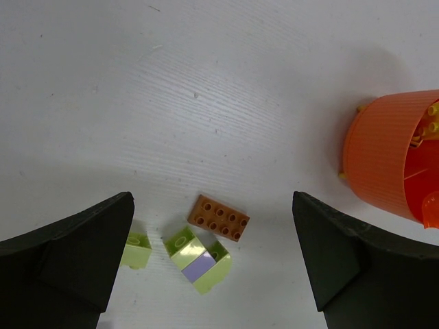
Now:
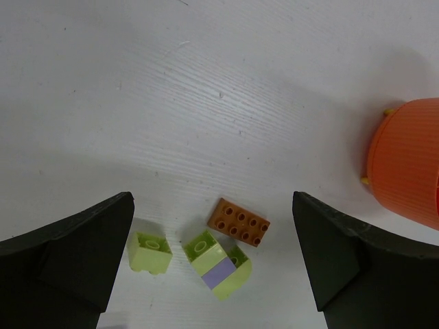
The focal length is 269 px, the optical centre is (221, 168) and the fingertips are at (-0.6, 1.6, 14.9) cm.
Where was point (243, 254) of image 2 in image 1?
[224, 249]
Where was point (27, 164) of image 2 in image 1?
[8, 167]
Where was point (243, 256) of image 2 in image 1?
[223, 250]
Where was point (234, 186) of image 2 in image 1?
[213, 183]
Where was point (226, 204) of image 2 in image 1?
[204, 200]
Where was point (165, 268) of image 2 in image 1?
[145, 263]
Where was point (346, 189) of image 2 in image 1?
[324, 184]
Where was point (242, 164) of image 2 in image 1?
[219, 162]
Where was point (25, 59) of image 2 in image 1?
[3, 65]
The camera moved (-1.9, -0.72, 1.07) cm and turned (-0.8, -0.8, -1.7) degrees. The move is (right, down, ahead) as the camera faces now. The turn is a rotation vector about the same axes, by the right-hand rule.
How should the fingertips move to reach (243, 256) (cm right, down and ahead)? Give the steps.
In image 1: (223, 250)
Lens distortion: small
Without the rotation = (223, 250) rotated by (0.8, 0.8, 1.7) degrees = (224, 246)
Parallax in x = 224 - 243 = -19 px
Pixels from centre = 224 - 221 = 3 px
Depth = (focal length * move right - pixels from centre * move ahead) / parallax = (269 * (-1.9) - 3 * 1.07) / (-19) = (-511.1 - 3.21) / (-19) = -514.31 / (-19) = 27.1 cm
Right of the camera = (x - centre x) * depth / focal length = (243 - 221) * 27.1 / 269 = 2.2 cm
Down from the camera = (y - centre y) * depth / focal length = (256 - 168) * 27.1 / 269 = 8.9 cm
Offset = (right, down, depth) - fingertips = (2.2, 8.9, 27.1) - (-0.6, 1.6, 14.9) = (2.8, 7.3, 12.2) cm
Is that point where the fingertips would close? no
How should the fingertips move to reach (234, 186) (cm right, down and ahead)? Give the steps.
In image 1: (213, 183)
Lens distortion: small
Without the rotation = (213, 183) rotated by (0.8, 0.8, 1.7) degrees = (216, 179)
Parallax in x = 216 - 234 = -18 px
Pixels from centre = 216 - 221 = -5 px
Depth = (focal length * move right - pixels from centre * move ahead) / parallax = (269 * (-1.9) - (-5) * 1.07) / (-18) = (-511.1 - (-5.35)) / (-18) = -505.75 / (-18) = 28.1 cm
Right of the camera = (x - centre x) * depth / focal length = (234 - 221) * 28.1 / 269 = 1.4 cm
Down from the camera = (y - centre y) * depth / focal length = (186 - 168) * 28.1 / 269 = 1.9 cm
Offset = (right, down, depth) - fingertips = (1.4, 1.9, 28.1) - (-0.6, 1.6, 14.9) = (2.0, 0.3, 13.2) cm
Is that point where the fingertips would close? no
